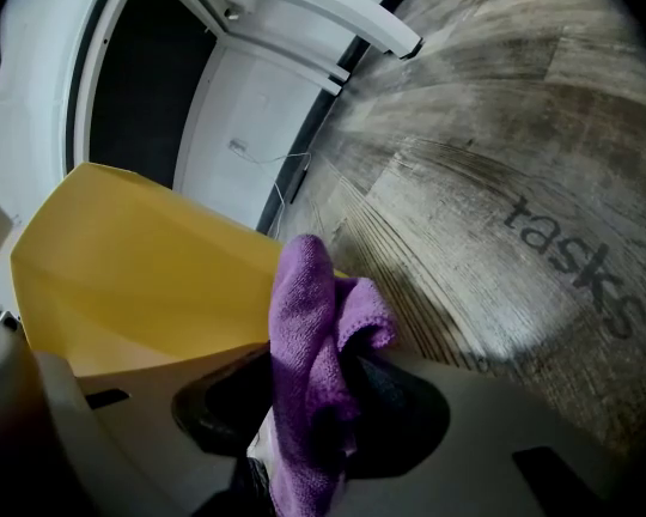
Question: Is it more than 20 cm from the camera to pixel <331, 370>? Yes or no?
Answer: No.

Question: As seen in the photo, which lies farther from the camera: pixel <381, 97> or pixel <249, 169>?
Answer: Pixel <249, 169>.

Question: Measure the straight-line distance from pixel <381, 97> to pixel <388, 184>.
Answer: 28.7 cm.

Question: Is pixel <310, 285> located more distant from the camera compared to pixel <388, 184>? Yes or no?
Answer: No.

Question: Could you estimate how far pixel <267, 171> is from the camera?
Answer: 101.5 cm.

